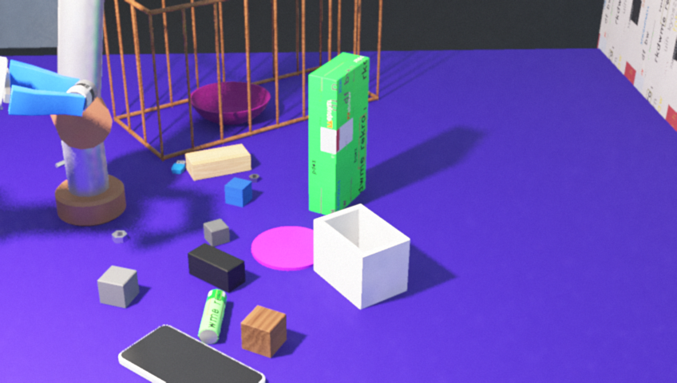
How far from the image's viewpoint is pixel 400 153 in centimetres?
134.1

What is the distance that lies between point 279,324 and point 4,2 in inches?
116.79

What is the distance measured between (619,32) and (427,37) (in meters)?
2.15

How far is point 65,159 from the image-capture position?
113.2 centimetres

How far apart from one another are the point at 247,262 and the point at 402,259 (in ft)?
0.64

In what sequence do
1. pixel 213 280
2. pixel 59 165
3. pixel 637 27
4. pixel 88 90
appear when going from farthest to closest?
pixel 637 27 → pixel 59 165 → pixel 213 280 → pixel 88 90

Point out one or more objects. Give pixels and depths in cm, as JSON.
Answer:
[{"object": "cube", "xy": [238, 191], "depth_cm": 118.9}]

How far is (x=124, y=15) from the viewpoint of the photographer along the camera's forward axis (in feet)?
12.98

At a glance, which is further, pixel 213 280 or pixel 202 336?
pixel 213 280

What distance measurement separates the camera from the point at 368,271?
98.7 centimetres

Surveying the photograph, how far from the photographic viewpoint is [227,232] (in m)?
1.11

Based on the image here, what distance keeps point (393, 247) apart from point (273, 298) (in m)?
0.15

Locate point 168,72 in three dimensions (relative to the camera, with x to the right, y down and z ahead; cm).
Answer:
(-26.9, -18.9, 144.6)

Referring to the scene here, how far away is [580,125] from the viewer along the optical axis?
1.44 metres

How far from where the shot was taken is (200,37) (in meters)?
3.73

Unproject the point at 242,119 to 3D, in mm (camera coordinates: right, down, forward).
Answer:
(-147, -110, 1392)

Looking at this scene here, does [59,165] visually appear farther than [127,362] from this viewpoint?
Yes

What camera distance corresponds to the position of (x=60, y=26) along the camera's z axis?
1054 millimetres
